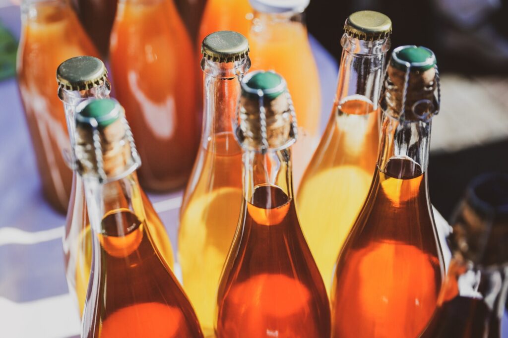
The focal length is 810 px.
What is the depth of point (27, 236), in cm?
71.2
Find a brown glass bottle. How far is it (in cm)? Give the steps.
Location: (270, 234)
Edges: (262, 73), (274, 335)
Apparent size = sqrt((274 - 262)^2 + (335 - 73)^2) = 262 px
Real size: about 16.6 cm
Distance from the camera = focal length * real size / apparent size = 810 * 16.6 / 262 = 51.3 cm
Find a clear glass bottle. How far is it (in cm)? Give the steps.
Location: (214, 178)
Edges: (204, 330), (229, 30)
Apparent size = sqrt((229 - 204)^2 + (330 - 30)^2) = 301 px
Real size: about 21.8 cm
Distance from the camera = focal length * real size / apparent size = 810 * 21.8 / 301 = 58.7 cm
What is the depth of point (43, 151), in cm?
70.2
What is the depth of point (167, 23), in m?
0.686
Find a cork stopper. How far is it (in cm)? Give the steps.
Location: (104, 141)
Edges: (95, 99), (113, 180)
Apparent size = sqrt((113 - 95)^2 + (180 - 99)^2) = 83 px
Real size: about 4.2 cm
Distance from the camera = focal length * real size / apparent size = 810 * 4.2 / 83 = 41.0 cm
